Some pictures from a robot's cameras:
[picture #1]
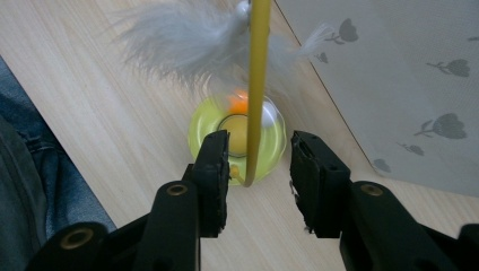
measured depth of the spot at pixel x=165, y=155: 255 mm.
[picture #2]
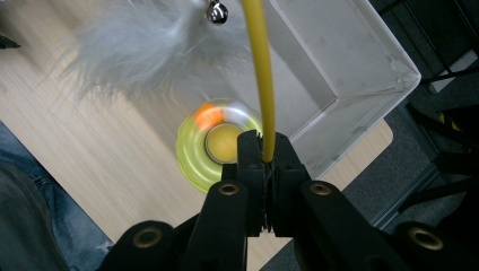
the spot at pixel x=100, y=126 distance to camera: 449 mm.
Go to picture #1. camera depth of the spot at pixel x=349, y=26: 190 mm.
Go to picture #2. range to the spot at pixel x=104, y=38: 449 mm.
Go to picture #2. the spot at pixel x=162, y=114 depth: 471 mm.
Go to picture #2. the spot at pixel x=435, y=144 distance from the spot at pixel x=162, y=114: 1515 mm.
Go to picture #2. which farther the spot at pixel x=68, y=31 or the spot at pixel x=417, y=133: The spot at pixel x=417, y=133.
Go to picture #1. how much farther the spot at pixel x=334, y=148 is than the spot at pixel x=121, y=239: 213 mm.
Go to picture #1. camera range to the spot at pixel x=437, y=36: 137 mm.
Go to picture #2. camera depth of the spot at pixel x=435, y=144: 1344 mm.
